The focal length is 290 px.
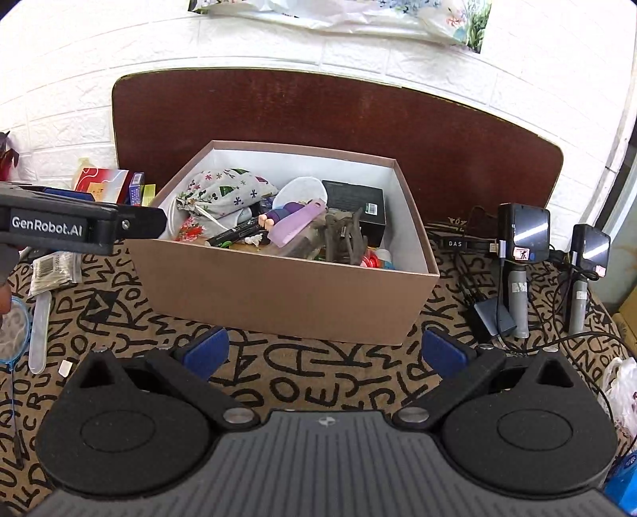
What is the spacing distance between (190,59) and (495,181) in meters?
0.57

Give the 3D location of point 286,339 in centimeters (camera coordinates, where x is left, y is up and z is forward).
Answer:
(4.4, -8.8, 31.3)

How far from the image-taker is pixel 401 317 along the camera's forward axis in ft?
0.94

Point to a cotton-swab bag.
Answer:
(54, 271)

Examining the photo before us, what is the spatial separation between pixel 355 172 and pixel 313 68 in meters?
0.18

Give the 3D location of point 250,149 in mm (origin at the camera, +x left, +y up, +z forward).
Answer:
(120, 171, 434)

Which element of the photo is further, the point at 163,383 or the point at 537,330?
the point at 537,330

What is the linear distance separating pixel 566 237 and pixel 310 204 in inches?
26.58

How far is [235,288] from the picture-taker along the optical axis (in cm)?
26.3

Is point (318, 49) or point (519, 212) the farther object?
point (318, 49)

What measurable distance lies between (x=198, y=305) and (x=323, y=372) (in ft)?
0.47

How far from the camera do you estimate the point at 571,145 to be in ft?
1.44

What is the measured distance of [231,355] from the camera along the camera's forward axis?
285 millimetres

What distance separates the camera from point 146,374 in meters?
0.07

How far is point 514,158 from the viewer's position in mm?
437

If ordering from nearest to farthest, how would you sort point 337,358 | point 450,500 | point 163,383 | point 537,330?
point 450,500 < point 163,383 < point 337,358 < point 537,330

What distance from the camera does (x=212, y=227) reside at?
0.33m

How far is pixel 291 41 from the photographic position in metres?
0.36

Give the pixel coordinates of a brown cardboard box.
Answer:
(279, 294)

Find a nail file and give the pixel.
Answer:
[38, 330]

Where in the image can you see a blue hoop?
(14,330)
